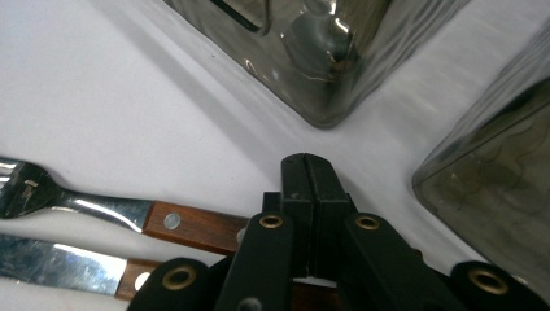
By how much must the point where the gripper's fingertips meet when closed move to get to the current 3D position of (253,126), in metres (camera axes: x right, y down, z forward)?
(-0.018, -0.021, 0.010)

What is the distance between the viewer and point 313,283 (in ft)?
0.27

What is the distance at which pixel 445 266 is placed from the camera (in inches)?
3.99

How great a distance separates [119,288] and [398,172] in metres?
0.11

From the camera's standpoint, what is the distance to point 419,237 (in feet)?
0.34

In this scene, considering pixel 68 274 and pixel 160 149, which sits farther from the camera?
pixel 160 149

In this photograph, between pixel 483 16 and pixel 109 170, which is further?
pixel 483 16

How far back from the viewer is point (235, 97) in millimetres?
128

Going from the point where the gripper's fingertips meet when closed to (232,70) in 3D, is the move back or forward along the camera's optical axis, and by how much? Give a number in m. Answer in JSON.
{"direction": "forward", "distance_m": 0.021}

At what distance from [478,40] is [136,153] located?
0.17m

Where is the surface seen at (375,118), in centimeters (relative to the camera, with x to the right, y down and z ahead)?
(4.5, -1.7, 12.4)

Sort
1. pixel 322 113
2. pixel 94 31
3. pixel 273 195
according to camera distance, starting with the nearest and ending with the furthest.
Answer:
pixel 273 195 → pixel 322 113 → pixel 94 31

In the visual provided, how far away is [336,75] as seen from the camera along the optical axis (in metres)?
0.09

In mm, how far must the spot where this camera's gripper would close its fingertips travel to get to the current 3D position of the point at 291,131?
21

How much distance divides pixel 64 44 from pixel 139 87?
5.1 centimetres

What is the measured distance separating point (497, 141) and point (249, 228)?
64 millimetres

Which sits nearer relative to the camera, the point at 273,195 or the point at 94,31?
the point at 273,195

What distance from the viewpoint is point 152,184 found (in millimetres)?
112

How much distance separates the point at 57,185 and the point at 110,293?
0.05 metres

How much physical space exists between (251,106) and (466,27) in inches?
4.77

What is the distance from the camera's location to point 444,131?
12.3 cm

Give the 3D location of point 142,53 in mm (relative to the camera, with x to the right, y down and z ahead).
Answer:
(-65, -51, 138)

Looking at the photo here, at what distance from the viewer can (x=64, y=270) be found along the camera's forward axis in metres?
0.10

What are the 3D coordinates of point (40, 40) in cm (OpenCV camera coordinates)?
(-11.9, -5.9, 14.2)

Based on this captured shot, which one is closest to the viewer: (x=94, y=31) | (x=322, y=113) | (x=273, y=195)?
(x=273, y=195)

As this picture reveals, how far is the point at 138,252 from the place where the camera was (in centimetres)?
10.3

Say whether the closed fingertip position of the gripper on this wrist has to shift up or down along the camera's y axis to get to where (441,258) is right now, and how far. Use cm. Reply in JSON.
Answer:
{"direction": "down", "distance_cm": 2.9}
